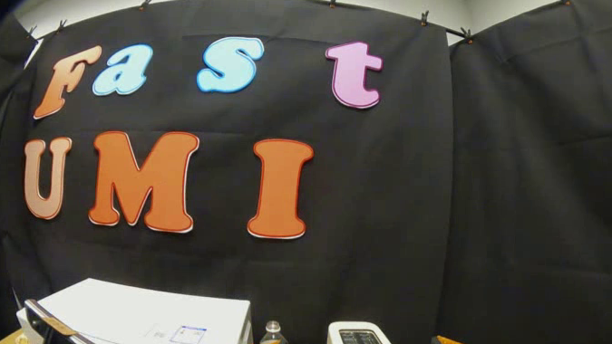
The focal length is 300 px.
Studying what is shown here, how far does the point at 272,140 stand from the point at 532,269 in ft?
2.567

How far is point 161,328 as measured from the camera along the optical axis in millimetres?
351

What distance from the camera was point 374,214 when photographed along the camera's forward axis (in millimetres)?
782

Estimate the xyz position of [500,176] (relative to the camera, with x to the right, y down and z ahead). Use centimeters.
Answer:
(54.5, -0.2, 68.8)

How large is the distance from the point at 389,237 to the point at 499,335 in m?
0.459

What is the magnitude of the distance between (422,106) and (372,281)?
64.2 cm

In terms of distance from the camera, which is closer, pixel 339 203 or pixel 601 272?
pixel 601 272

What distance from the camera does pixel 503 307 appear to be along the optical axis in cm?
54.7

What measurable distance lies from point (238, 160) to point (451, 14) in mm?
1791

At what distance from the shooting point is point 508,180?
66.0 cm

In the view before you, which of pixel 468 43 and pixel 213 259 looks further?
pixel 468 43

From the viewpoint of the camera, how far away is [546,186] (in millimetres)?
540

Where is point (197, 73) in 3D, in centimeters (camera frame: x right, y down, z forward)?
(-34.3, -34.9, 80.3)

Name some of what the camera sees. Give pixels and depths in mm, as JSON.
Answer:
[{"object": "microwave", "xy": [148, 329], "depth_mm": 336}, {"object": "small bottle", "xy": [271, 330], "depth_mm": 491}]

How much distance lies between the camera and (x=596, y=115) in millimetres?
420

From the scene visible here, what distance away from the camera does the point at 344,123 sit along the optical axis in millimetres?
816

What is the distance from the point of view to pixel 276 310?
712mm

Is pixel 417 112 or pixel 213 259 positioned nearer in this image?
pixel 213 259
